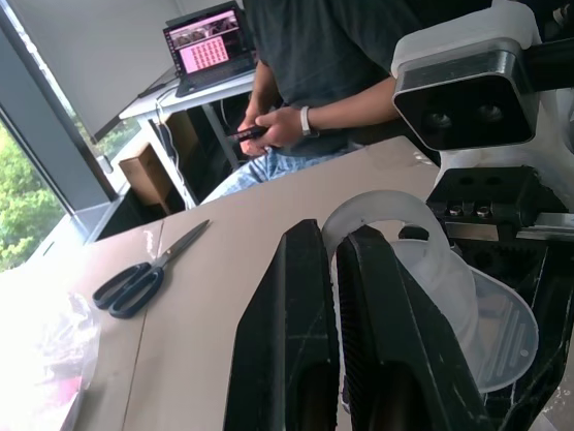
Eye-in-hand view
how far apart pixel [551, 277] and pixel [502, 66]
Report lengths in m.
A straight line from pixel [551, 277] to pixel [502, 66] would be 0.069 m long.

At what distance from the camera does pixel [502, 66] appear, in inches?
From where the picture was taken, pixel [502, 66] is about 4.3 in away.

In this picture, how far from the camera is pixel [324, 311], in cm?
The range from the camera to pixel [324, 311] is 6.6 cm.

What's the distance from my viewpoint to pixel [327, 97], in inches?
Pixel [327, 97] appears at a camera distance of 34.7 in.

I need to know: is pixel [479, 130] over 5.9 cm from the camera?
Yes

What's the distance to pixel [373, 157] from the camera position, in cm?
The range from the camera to pixel [373, 157] is 55.3 cm.

